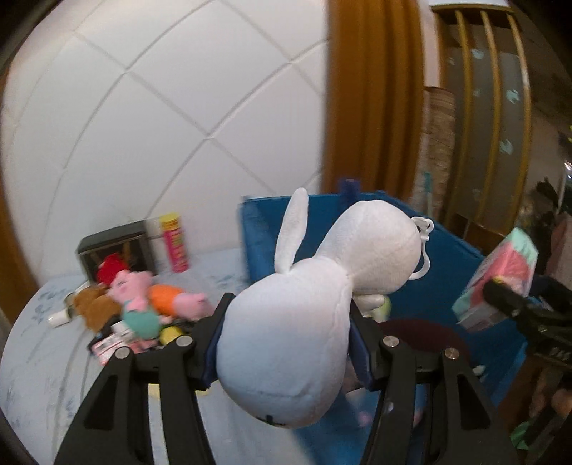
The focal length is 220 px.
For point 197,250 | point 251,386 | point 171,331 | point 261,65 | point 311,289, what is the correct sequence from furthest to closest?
point 197,250 → point 261,65 → point 171,331 → point 311,289 → point 251,386

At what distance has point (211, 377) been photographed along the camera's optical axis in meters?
0.068

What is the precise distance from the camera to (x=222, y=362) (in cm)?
7.3

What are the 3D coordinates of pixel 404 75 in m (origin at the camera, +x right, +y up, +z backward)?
(0.501, 0.695, -0.619)

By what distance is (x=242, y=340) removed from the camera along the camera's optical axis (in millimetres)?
75

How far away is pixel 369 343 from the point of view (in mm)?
75

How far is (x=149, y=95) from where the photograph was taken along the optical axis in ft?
1.657

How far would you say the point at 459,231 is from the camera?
1133 millimetres

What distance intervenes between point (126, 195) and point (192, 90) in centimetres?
43.5

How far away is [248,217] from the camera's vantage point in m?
0.426

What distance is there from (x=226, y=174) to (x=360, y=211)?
0.731 m

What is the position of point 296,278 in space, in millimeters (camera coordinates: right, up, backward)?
(5, -15, -93)

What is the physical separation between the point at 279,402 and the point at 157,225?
0.830 meters

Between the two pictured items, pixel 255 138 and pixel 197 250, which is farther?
pixel 197 250

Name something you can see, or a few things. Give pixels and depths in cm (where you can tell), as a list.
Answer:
- pale bed sheet (54, 376)
- blue fabric bin (447, 265): 38.2 cm
- white plush rabbit (293, 322): 7.8 cm
- dark box (114, 247): 56.1 cm
- white padded headboard (143, 107): 51.8 cm
- tissue pack (502, 275)

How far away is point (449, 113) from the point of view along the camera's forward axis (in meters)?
0.755

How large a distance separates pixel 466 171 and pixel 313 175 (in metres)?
1.012

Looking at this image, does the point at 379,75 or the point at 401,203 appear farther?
the point at 379,75
